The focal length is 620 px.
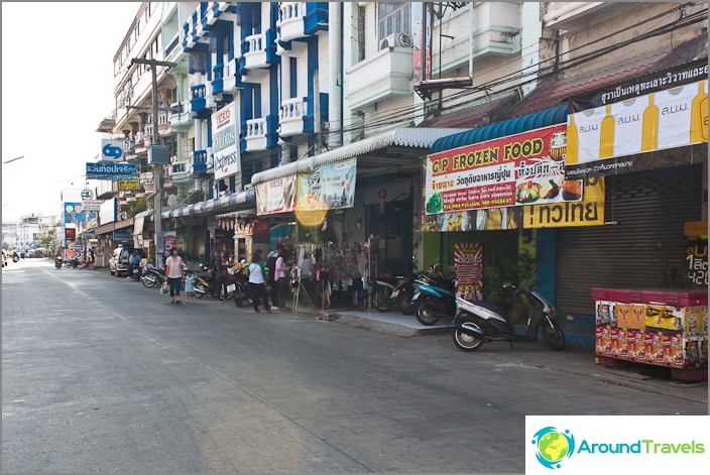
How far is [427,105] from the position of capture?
16.3 metres

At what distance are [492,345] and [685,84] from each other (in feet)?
18.2

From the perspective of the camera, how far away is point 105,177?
39.2 meters

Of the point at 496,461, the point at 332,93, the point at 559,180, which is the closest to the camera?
the point at 496,461

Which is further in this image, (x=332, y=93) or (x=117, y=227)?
(x=117, y=227)

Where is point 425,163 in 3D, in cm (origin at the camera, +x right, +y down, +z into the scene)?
(149, -157, 1310)

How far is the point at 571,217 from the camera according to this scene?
9523 millimetres

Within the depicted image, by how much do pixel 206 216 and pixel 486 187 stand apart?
25.3m

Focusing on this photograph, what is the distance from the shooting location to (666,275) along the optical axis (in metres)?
9.35

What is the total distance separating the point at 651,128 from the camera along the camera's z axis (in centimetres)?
798

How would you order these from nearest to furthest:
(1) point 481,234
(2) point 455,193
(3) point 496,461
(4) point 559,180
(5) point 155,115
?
(3) point 496,461 → (4) point 559,180 → (2) point 455,193 → (1) point 481,234 → (5) point 155,115

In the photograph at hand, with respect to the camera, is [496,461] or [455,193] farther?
[455,193]

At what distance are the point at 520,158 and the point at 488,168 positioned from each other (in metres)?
0.86

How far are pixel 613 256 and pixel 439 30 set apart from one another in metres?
7.74

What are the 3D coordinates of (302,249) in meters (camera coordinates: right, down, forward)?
(-1.50, 0.34, 17.50)

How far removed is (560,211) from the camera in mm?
9734

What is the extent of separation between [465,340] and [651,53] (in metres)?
5.68

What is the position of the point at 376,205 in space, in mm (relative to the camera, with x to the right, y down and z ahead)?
(683, -1017, 19406)

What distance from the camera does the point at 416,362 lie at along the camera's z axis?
373 inches

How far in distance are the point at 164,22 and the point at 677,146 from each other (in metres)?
41.5

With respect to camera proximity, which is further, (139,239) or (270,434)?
(139,239)

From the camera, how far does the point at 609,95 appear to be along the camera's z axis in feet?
28.3

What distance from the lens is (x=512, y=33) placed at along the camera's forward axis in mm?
13602
